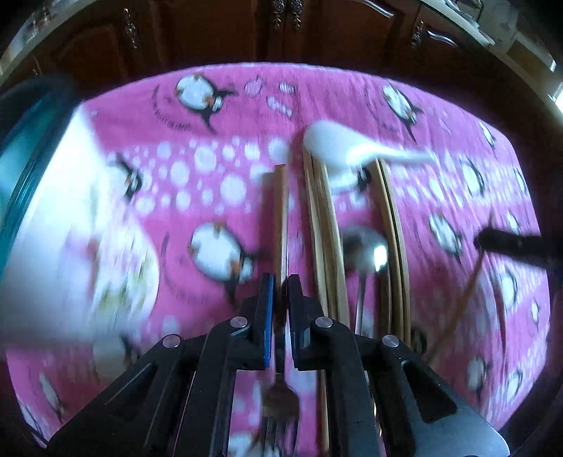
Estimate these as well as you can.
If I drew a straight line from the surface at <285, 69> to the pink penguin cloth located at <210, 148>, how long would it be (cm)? Approximately 9.8cm
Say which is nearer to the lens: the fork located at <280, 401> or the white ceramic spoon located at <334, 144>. The fork
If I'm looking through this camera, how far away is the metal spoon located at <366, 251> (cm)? Approximately 14.0cm
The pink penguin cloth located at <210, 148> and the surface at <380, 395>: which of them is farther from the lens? The pink penguin cloth located at <210, 148>
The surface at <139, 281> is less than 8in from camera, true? Yes
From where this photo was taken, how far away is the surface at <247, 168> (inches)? Approximately 6.4in
